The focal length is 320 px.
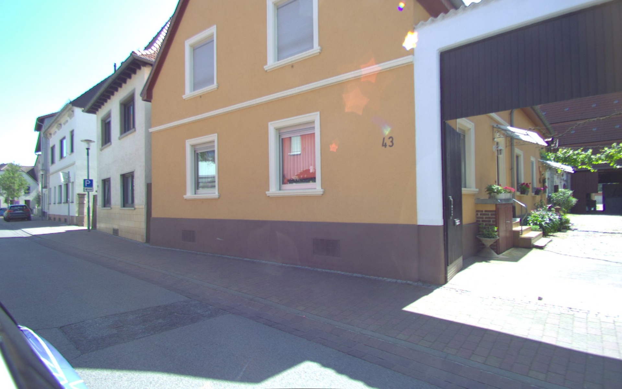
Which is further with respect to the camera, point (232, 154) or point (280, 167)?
point (232, 154)

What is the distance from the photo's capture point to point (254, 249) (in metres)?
8.04

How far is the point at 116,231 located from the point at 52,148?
22320 millimetres

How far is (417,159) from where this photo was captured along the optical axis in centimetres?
581

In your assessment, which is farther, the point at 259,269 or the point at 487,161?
the point at 487,161

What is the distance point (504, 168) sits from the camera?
10934 mm

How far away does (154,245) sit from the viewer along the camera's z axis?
35.6 ft

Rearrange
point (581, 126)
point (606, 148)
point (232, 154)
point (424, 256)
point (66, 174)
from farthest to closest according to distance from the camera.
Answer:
point (606, 148) → point (66, 174) → point (232, 154) → point (424, 256) → point (581, 126)

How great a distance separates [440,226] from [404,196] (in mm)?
812

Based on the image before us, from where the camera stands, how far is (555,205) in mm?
21132

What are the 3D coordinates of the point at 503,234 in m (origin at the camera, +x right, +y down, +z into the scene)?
(4.96, 1.01, 8.10)

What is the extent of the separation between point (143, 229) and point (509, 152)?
12452 mm

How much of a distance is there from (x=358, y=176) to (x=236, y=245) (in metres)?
3.83

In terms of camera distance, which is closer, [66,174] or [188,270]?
[188,270]

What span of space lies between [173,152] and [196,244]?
3130mm

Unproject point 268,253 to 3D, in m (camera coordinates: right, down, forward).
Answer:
(-0.92, 1.41, 7.75)

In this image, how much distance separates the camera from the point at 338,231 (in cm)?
671

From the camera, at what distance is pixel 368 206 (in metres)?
6.36

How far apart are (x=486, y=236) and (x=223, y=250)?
6.84 meters

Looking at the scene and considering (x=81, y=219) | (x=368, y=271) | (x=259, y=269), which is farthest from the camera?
(x=81, y=219)

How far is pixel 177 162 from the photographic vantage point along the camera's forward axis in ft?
34.0

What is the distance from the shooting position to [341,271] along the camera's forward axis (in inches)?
259

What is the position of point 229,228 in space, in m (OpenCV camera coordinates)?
(-2.07, 0.92, 8.74)
